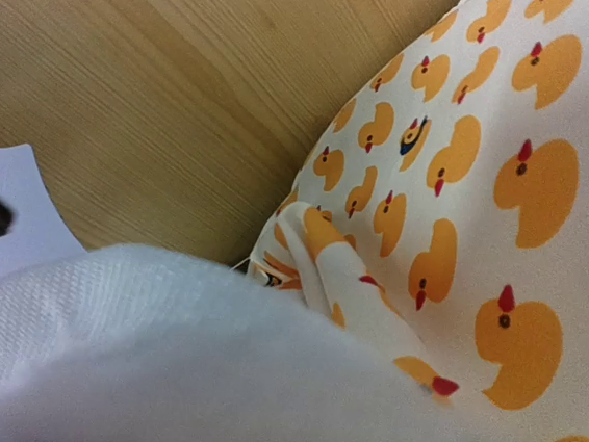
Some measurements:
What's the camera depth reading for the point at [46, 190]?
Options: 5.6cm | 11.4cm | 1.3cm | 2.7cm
11.4cm
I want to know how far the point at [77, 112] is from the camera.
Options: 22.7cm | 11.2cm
11.2cm
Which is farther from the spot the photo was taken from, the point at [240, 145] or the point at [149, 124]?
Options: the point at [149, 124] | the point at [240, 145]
the point at [240, 145]
